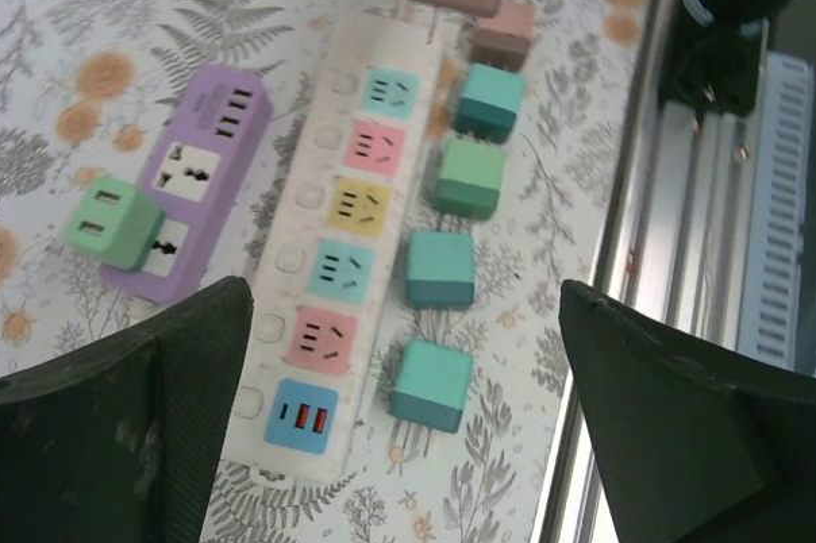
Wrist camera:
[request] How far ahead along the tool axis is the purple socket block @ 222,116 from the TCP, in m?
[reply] approximately 0.191 m
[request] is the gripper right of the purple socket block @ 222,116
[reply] yes
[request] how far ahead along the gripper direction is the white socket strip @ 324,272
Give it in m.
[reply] approximately 0.098 m
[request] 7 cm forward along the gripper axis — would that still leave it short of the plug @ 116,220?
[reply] yes
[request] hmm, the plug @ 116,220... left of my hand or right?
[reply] left
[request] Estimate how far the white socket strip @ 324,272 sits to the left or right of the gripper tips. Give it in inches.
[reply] 1.8 in to the left
